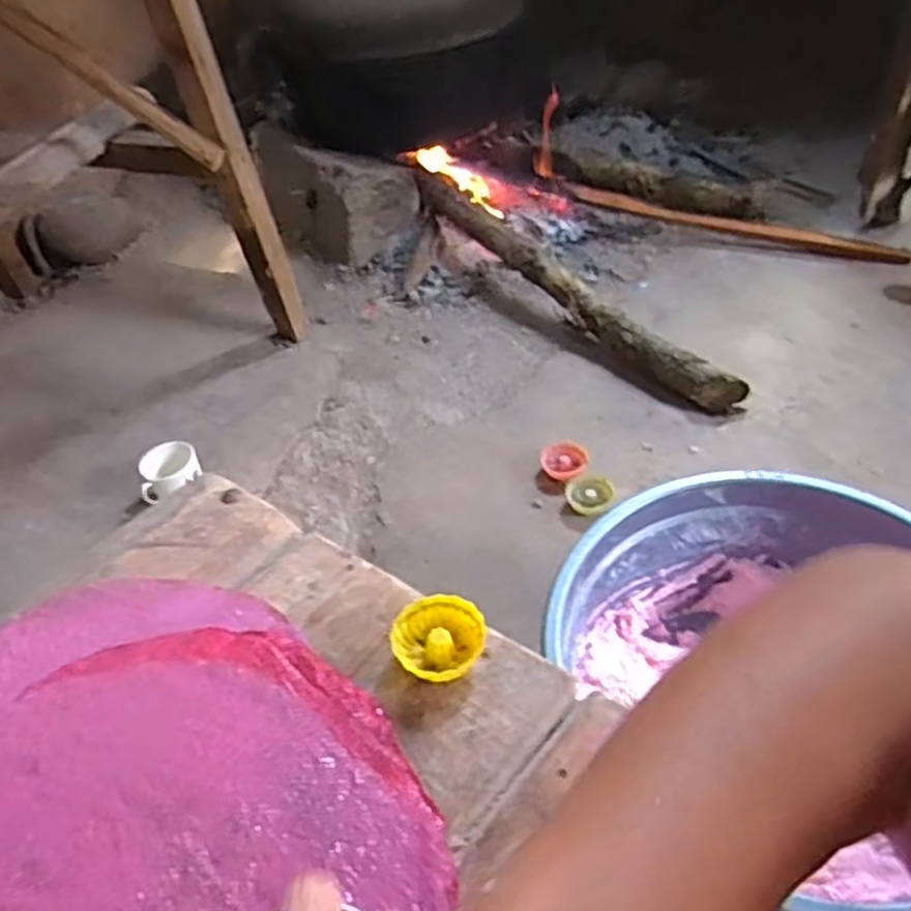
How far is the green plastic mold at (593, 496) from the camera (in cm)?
102.5
